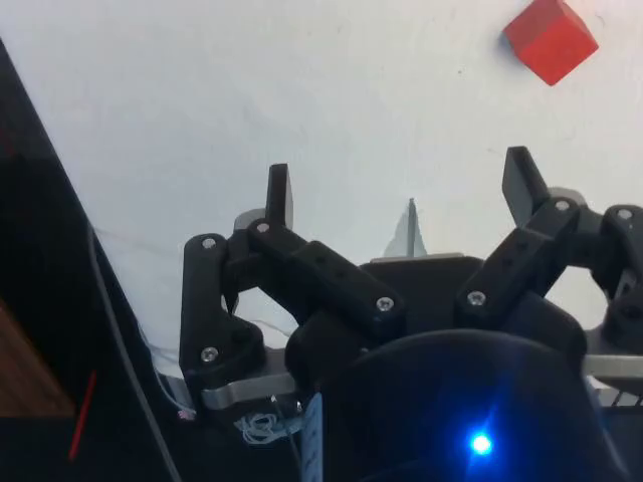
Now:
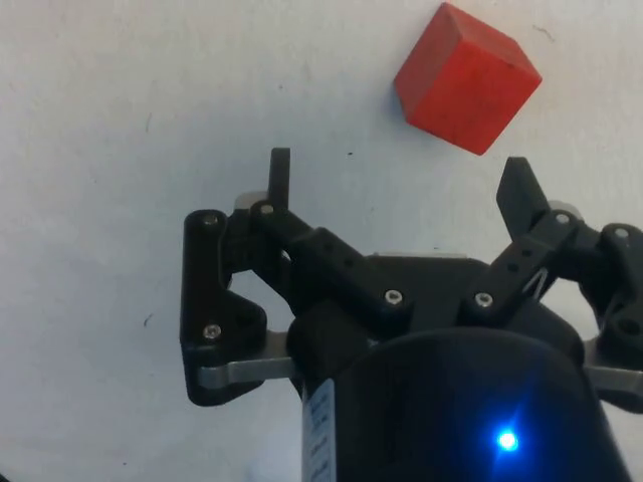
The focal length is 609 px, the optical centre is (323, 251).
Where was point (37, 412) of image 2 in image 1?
[168, 225]
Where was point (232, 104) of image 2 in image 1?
[398, 24]
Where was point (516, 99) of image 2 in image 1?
[581, 56]
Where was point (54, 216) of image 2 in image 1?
[251, 78]
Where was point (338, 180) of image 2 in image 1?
[444, 89]
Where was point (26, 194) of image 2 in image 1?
[240, 58]
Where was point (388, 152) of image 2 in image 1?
[483, 76]
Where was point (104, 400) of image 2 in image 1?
[221, 224]
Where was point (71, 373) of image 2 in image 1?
[208, 198]
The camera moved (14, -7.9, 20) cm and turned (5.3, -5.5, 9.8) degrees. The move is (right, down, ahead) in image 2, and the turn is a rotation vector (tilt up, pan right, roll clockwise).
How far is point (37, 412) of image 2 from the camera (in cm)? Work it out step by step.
Match in image 1: (168, 225)
Lens distortion: small
Without the rotation = (168, 225) rotated by (-5.3, 5.5, -9.8) degrees = (231, 302)
Disparity in x = 231 - 37 = 194 px
Pixels from centre = 231 - 323 = -92 px
Depth = (focal length * move right - pixels from centre * move ahead) / disparity = (609 * 14 - (-92) * 20) / 194 = (8526 - (-1840)) / 194 = 10366 / 194 = 53.4 cm
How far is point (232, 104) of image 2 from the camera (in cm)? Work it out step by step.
Match in image 1: (398, 24)
Lens distortion: small
Without the rotation = (398, 24) rotated by (-5.3, 5.5, -9.8) degrees = (420, 69)
Disparity in x = 420 - 232 = 188 px
Pixels from centre = 420 - 323 = 97 px
Depth = (focal length * move right - pixels from centre * move ahead) / disparity = (609 * 14 - 97 * 20) / 188 = (8526 - 1940) / 188 = 6586 / 188 = 35.0 cm
